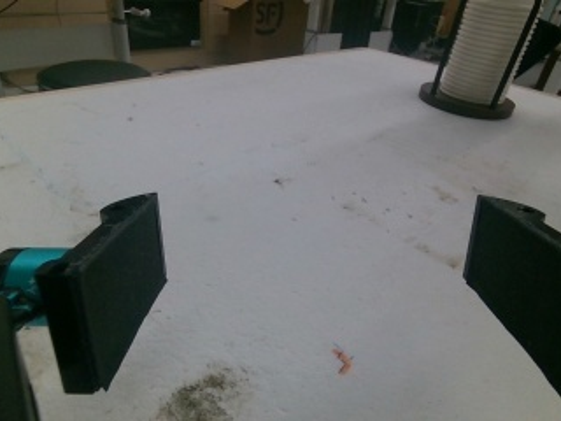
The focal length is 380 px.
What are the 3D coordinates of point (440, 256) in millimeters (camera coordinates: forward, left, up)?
(208, -88, -25)

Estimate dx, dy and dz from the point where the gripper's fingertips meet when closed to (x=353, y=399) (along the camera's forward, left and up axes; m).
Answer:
(0.022, -0.016, -0.060)

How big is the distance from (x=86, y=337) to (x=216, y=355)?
0.088 meters

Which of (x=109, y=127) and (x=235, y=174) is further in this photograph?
(x=109, y=127)

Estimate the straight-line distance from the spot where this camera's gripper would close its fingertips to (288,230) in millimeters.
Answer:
101

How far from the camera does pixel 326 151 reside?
30.8 cm

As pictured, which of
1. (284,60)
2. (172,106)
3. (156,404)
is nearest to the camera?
(156,404)

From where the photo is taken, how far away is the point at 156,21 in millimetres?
2349

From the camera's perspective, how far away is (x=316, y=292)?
0.177 m

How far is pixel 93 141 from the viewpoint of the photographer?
0.284 meters

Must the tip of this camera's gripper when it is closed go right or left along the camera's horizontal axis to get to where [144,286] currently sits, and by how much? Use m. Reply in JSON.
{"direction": "left", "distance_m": 0.040}

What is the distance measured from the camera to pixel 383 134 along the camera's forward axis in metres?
0.351

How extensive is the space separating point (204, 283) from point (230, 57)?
264.1cm

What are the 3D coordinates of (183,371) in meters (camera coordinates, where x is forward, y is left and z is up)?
(0.138, 0.035, -0.059)

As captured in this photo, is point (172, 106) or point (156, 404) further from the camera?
point (172, 106)

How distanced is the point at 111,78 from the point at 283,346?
112.5 centimetres

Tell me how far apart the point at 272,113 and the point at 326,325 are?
25.1cm

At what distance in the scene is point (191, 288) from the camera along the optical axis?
17.2 centimetres

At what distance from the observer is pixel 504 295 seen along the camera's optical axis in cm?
8.6

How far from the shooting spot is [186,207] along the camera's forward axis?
0.224 meters

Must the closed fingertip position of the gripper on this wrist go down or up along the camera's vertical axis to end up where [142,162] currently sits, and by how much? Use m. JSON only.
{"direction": "up", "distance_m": 0.041}

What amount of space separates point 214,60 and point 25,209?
8.930 feet

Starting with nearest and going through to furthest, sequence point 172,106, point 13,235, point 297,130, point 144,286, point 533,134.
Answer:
point 144,286
point 13,235
point 297,130
point 172,106
point 533,134

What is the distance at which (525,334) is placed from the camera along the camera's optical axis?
0.080 m

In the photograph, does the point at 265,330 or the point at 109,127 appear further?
the point at 109,127

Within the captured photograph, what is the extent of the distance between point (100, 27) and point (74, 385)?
6.447ft

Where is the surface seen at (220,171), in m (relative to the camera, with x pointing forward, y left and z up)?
(0.264, 0.042, 0.027)
